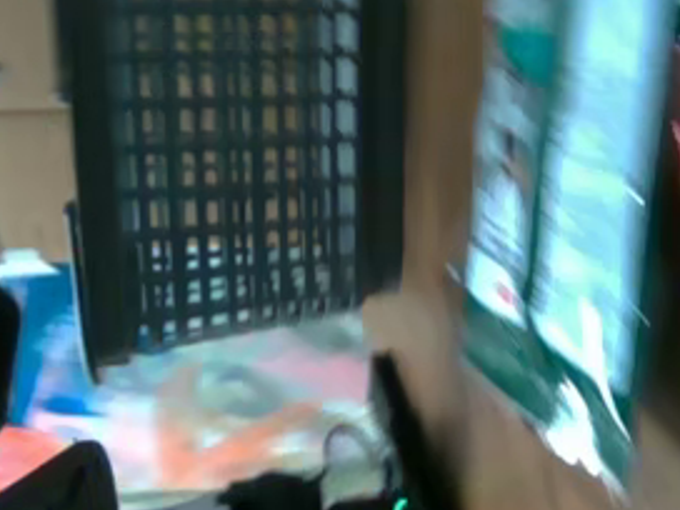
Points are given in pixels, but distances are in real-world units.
the point at 481,231 / the point at 463,488 distance:
0.27 m
sensor-to-point at 378,246 distance:
0.74 m
camera-to-point at 606,498 distance:
0.38 m
further back: the point at 593,68 or the point at 463,488:
The point at 463,488
the point at 153,441 vs the point at 481,231 farther:
The point at 153,441
the point at 551,411 distance to camera:
0.35 m
the point at 153,441 to the point at 378,246 dist:
0.73 m
